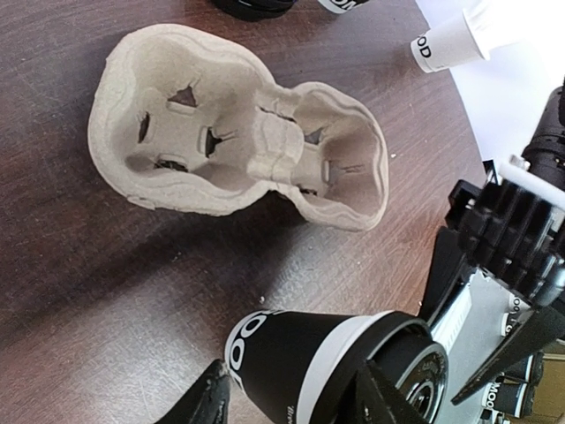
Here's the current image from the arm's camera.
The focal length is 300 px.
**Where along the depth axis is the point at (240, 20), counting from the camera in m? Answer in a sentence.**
The distance from the camera to the point at (240, 20) is 0.213 m.

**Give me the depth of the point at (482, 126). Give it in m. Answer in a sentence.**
The distance from the camera to the point at (482, 126) is 0.575 m.

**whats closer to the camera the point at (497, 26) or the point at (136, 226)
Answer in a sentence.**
Checking the point at (497, 26) against the point at (136, 226), the one with less depth is the point at (136, 226).

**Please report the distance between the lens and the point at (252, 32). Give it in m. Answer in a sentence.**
The estimated depth of the point at (252, 32) from the camera is 0.220 m.

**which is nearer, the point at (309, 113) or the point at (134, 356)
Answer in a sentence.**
Looking at the point at (309, 113) and the point at (134, 356), what sits nearer the lens is the point at (134, 356).

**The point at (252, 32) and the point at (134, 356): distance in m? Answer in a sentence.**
A straight line from the point at (252, 32) to the point at (134, 356) would be 0.261 m long.

